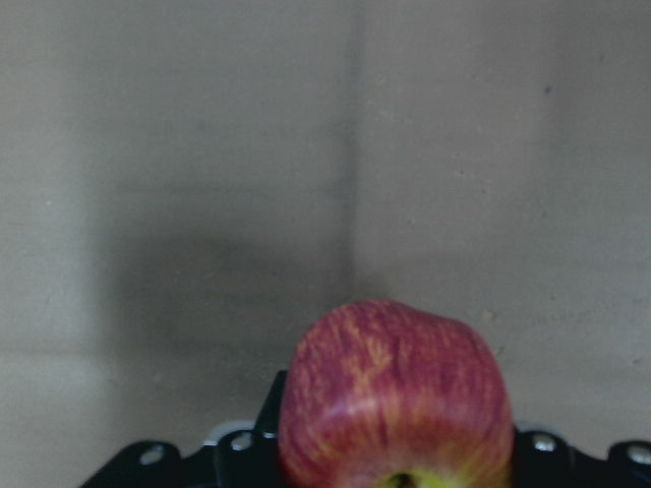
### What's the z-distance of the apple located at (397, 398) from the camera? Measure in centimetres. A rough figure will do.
About 10 cm.

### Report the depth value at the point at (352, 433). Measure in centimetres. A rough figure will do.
About 10 cm from the camera.

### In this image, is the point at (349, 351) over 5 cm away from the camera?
yes

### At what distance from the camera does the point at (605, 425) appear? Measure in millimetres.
It's roughly 157 mm from the lens.

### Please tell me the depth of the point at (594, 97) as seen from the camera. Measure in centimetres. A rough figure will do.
I'd say 14 cm.

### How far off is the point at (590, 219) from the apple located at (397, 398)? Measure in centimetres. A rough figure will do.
Straight line: 9 cm.

